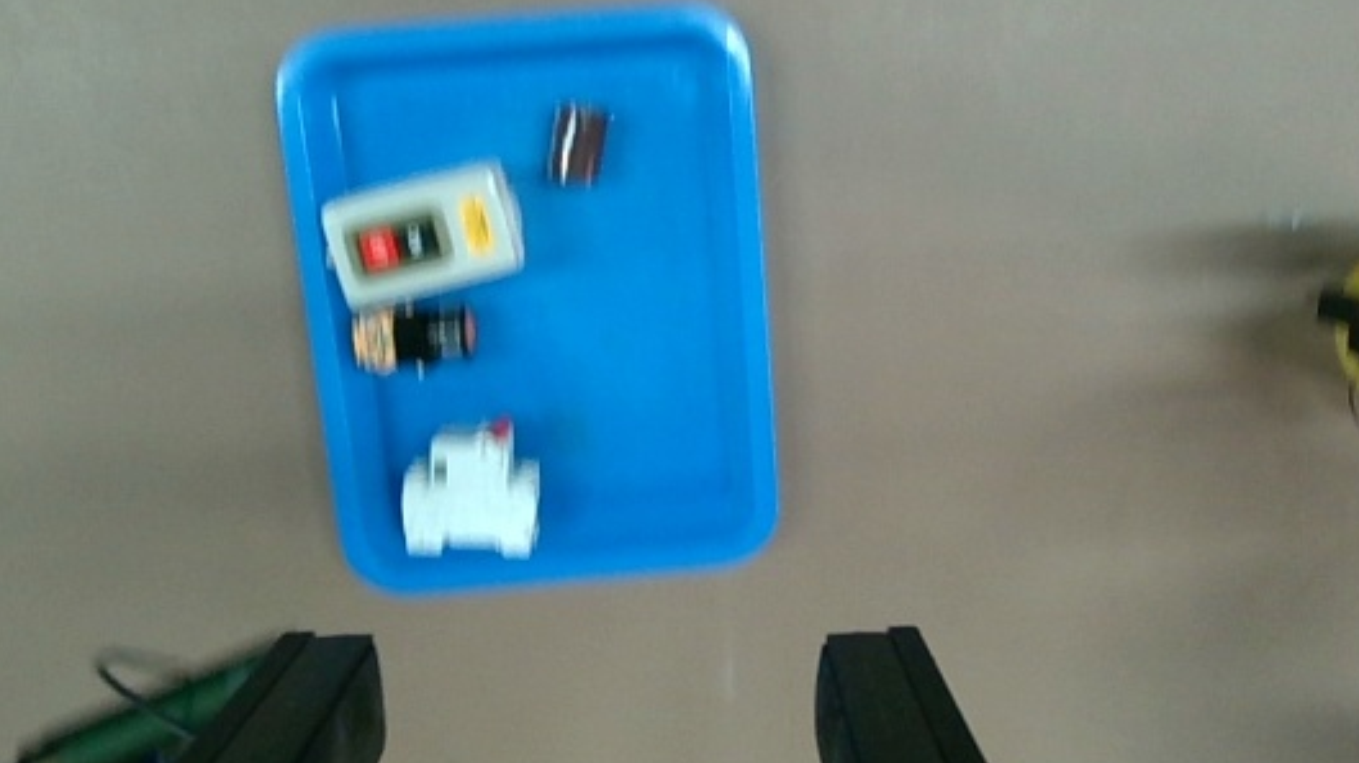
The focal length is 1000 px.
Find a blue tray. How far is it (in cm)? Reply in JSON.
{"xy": [622, 350], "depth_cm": 60.9}
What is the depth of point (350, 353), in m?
0.58
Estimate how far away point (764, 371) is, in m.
0.58
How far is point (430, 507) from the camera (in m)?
0.58
